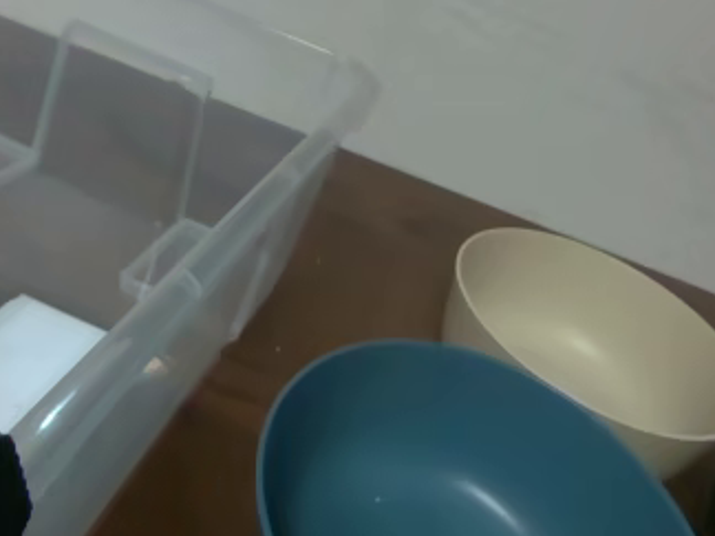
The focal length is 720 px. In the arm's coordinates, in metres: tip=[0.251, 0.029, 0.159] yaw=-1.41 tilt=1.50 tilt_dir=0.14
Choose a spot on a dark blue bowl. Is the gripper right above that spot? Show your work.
Dark blue bowl: pixel (466, 519)
Going straight down, the gripper lands: below the picture
Error right in the picture ~ 0.095 m
Error up in the picture ~ 0.151 m
Picture right, in the arm's axes = (cos(yaw), sin(yaw)) = (cos(-1.41), sin(-1.41)) = (0.160, -0.987)
Picture up, in the arm's axes = (-sin(yaw), cos(yaw)) = (0.987, 0.160)
Move = error right * picture right + error up * picture up = 0.095 * (0.160, -0.987) + 0.151 * (0.987, 0.160) = (0.164, -0.070) m
Target = tip + move = (0.251, 0.029) + (0.164, -0.070) = (0.415, -0.041) m
Distance to move = sqrt(0.164**2 + (-0.070)**2) = 0.178 m
Lined up (within 0.02 m)? 0.178 >= 0.02, so no
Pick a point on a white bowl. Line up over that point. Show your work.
White bowl: pixel (555, 307)
Going straight down, the gripper lands: below the picture
Error right in the picture ~ 0.171 m
Error up in the picture ~ 0.317 m
Picture right, in the arm's axes = (cos(yaw), sin(yaw)) = (cos(-1.41), sin(-1.41)) = (0.160, -0.987)
Picture up, in the arm's axes = (-sin(yaw), cos(yaw)) = (0.987, 0.160)
Move = error right * picture right + error up * picture up = 0.171 * (0.160, -0.987) + 0.317 * (0.987, 0.160) = (0.340, -0.118) m
Target = tip + move = (0.251, 0.029) + (0.340, -0.118) = (0.591, -0.089) m
Distance to move = sqrt(0.340**2 + (-0.118)**2) = 0.360 m
Lined up already (within 0.02 m)? 0.360 >= 0.02, so no
